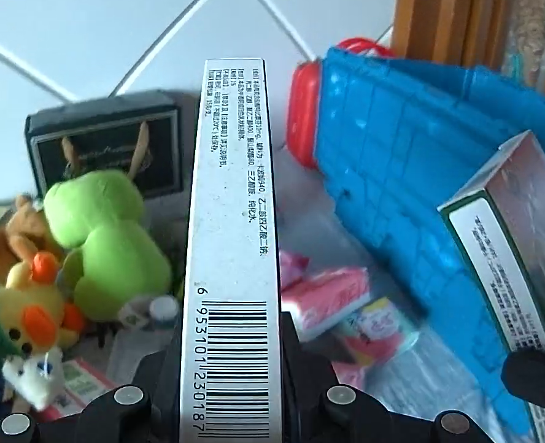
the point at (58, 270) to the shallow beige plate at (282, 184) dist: Not in view.
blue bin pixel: (421, 173)
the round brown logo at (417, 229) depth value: Can't see any round brown logo.
